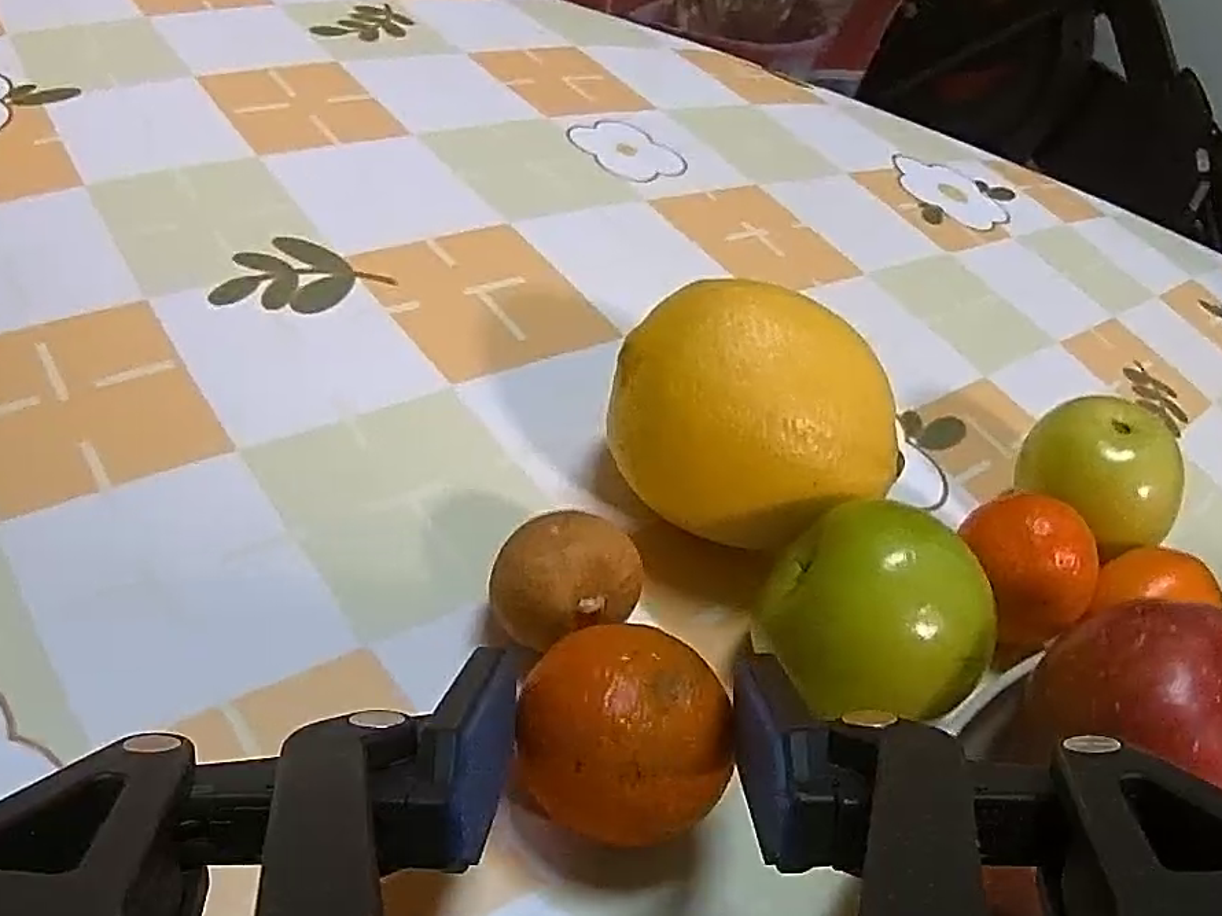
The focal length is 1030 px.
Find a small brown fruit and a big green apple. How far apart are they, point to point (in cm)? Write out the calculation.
Small brown fruit: pixel (567, 580), depth ≈ 18.5 cm
Big green apple: pixel (876, 607), depth ≈ 18.2 cm
Gap in the image plane ≈ 5.7 cm
Depth gap = 18.5 - 18.2 = 0.3 cm
Distance = √(gap in the image plane² + depth gap²) = √(5.7² + 0.3²) = 5.7 cm
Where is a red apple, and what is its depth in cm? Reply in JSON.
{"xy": [1176, 714], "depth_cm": 15.2}
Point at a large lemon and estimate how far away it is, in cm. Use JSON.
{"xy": [753, 412], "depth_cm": 20.2}
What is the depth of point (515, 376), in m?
0.26
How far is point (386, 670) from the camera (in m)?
0.19
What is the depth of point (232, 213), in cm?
27.1
